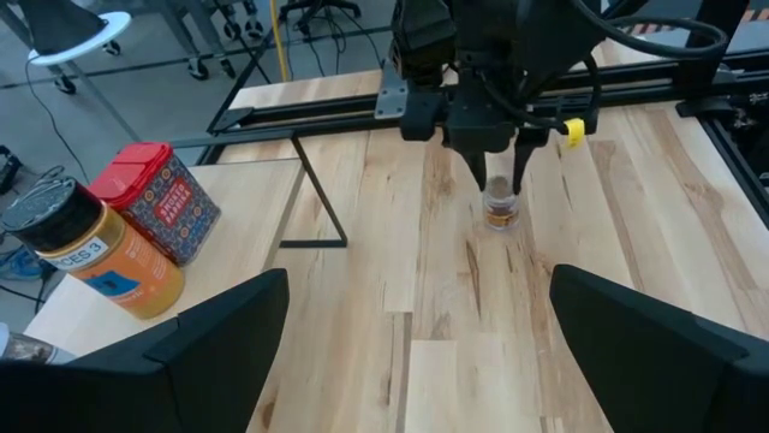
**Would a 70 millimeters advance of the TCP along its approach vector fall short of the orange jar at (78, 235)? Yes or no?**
Yes.

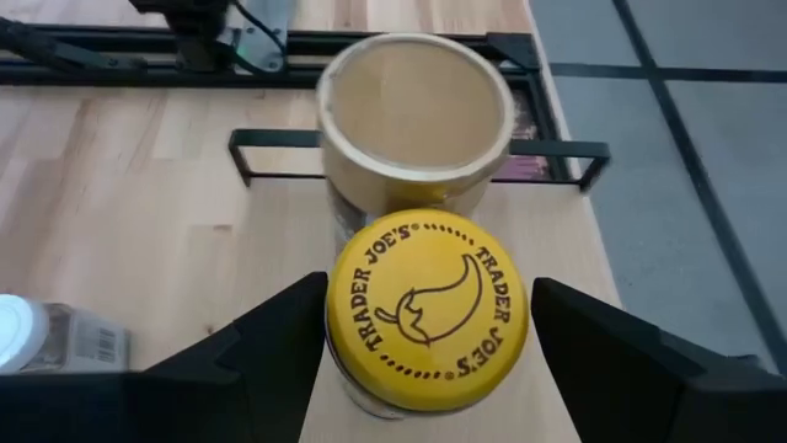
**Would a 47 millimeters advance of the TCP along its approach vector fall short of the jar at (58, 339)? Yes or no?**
Yes.

